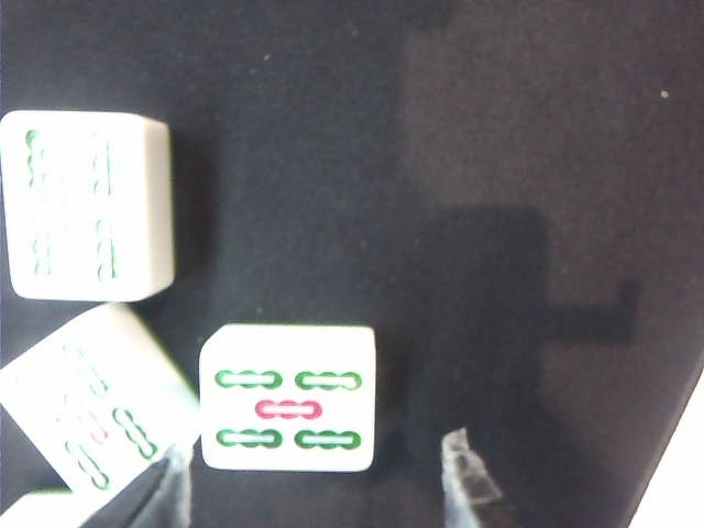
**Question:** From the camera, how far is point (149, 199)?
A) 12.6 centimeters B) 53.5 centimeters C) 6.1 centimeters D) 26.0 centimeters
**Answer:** A

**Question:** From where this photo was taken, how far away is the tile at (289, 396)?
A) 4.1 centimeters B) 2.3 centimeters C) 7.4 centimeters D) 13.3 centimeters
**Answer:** D

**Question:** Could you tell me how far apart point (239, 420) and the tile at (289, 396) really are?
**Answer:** 1.5 centimeters.

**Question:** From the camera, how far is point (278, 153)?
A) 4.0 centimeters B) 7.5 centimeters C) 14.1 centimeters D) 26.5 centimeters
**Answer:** C

